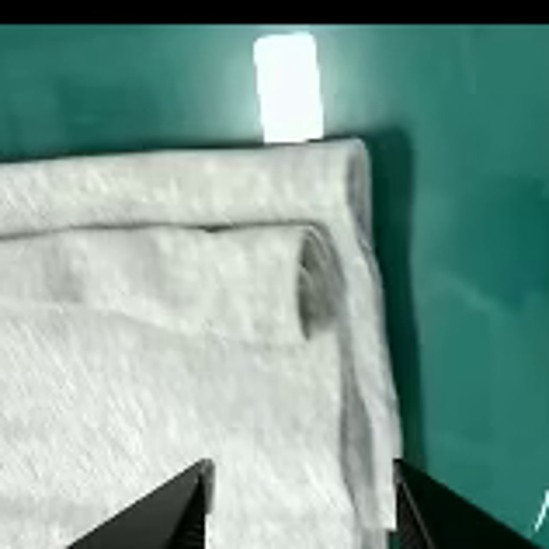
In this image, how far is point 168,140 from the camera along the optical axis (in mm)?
241

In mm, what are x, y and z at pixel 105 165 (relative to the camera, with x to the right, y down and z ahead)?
(-51, -33, 245)

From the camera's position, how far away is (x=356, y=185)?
0.219 metres

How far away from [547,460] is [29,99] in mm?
190

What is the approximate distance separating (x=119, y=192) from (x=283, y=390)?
0.078 m

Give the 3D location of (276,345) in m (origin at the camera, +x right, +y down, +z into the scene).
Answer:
(0.001, 0.021, 0.239)

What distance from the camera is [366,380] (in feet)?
0.759

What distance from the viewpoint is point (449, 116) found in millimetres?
211

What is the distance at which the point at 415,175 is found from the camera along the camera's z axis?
0.715 feet

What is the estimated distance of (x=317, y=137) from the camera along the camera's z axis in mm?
225

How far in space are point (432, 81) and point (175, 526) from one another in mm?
134

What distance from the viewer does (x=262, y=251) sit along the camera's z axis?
0.231 metres

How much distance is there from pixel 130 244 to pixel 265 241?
0.150ft

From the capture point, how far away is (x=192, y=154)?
0.767 ft

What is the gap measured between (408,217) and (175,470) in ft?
0.387

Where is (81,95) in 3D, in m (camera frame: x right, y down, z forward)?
(-0.058, -0.054, 0.247)

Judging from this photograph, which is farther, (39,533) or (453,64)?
(39,533)

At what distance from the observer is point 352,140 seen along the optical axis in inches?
8.53

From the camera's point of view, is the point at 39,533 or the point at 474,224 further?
the point at 39,533
